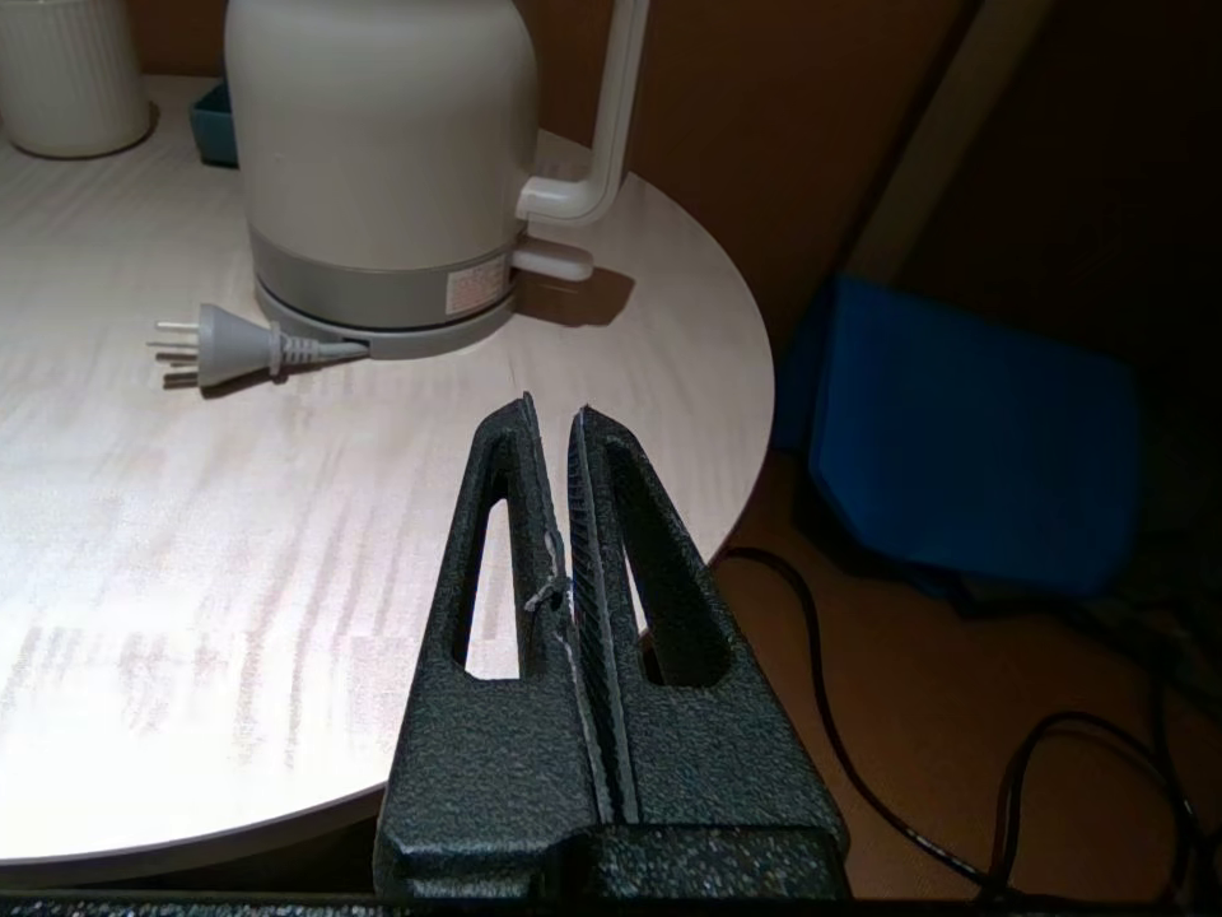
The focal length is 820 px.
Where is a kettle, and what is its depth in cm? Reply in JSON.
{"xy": [385, 87], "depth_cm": 30.8}
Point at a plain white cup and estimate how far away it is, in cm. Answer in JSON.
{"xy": [51, 52], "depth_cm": 48.4}
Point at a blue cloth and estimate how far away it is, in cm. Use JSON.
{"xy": [961, 422], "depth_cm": 68.0}
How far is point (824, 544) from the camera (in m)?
0.70
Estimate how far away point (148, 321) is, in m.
0.40
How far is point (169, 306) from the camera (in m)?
0.41
